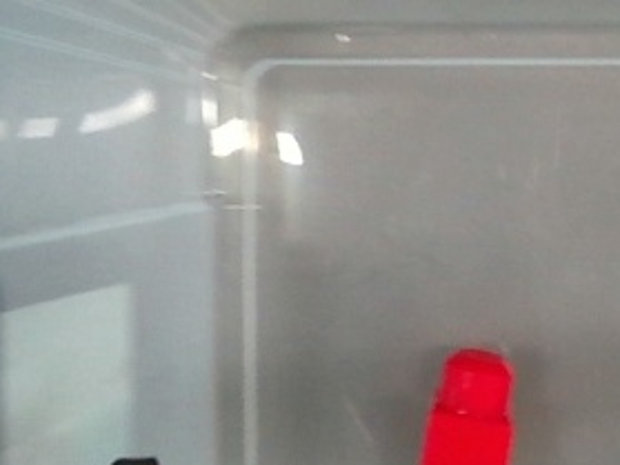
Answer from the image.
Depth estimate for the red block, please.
0.308m.
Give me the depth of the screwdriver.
The camera can't see the screwdriver from here.
